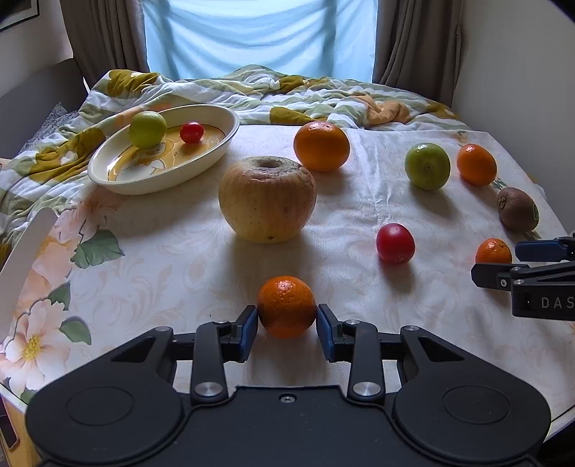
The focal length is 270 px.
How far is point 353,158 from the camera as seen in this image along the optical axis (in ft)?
0.945

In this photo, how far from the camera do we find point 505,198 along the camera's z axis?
0.213 meters

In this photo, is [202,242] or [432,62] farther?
[432,62]

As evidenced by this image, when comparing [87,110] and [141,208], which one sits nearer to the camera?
[141,208]

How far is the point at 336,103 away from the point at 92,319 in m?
0.902

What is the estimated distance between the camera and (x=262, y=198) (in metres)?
0.166

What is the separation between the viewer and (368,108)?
74.9 cm

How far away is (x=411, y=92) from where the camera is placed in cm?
105.8

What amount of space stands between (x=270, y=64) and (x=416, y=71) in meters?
0.798

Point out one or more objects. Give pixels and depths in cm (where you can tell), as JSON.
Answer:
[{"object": "yellow apple", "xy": [268, 199], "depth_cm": 16.6}, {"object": "green fruit", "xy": [147, 129], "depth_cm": 28.1}, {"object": "cherry tomato", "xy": [191, 132], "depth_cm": 28.9}, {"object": "cream oval dish", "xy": [119, 180]}, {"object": "small mandarin", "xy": [286, 306], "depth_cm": 13.5}]

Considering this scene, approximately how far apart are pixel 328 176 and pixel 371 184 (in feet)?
0.147

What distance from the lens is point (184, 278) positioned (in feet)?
0.615

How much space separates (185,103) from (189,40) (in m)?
0.770

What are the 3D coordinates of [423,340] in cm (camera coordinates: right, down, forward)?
(5.0, 3.3, 8.6)

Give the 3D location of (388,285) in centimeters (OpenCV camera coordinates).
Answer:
(7.3, 2.4, 18.3)

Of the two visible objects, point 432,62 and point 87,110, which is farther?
point 432,62

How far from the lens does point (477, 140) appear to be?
1.134ft

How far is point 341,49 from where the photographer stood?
1143 millimetres
